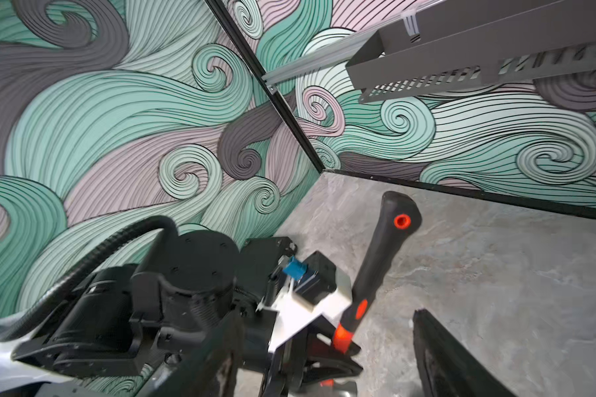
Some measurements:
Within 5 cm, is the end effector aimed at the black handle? No.
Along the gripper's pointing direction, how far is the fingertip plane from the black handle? 9.3 cm.
